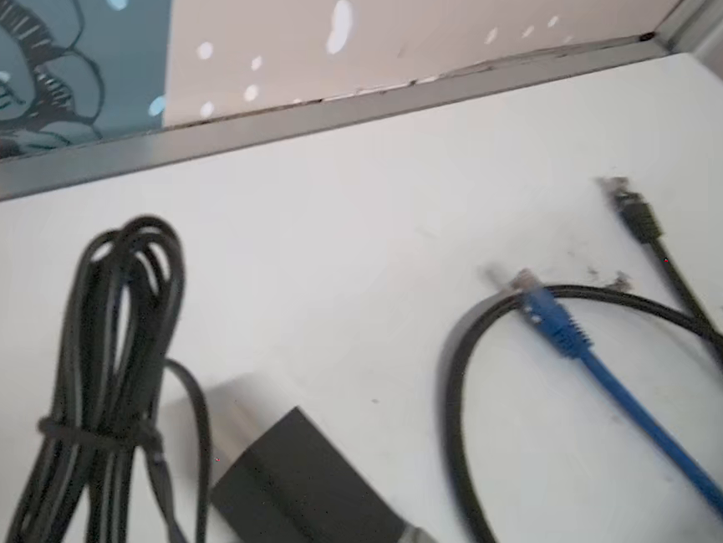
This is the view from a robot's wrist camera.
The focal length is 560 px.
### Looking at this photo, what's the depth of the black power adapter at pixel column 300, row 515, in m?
0.154

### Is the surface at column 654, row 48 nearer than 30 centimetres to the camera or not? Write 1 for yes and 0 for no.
0

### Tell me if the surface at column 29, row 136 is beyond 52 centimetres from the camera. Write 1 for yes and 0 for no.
0

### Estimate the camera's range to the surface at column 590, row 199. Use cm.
39.1

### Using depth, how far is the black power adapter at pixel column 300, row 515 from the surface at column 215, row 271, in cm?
10.8

